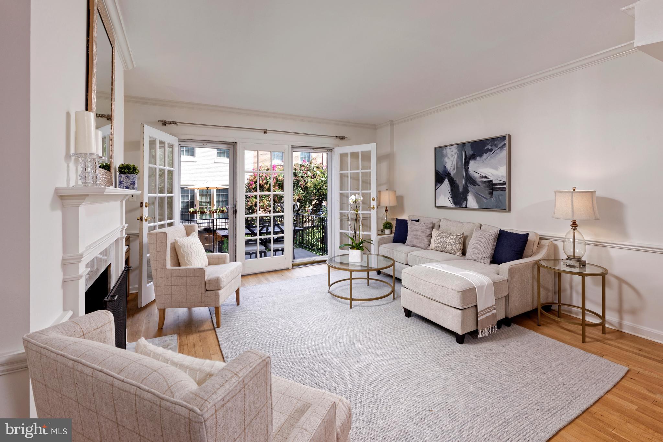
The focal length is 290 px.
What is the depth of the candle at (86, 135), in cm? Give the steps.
Edge pixels: (85, 110), (85, 153)
Actual size ≈ 20.3 cm
Size in the image = 153 - 110 = 43 px
Depth = focal length × actual size / size in the image = 290 × 20.3 / 43 = 136.9 cm
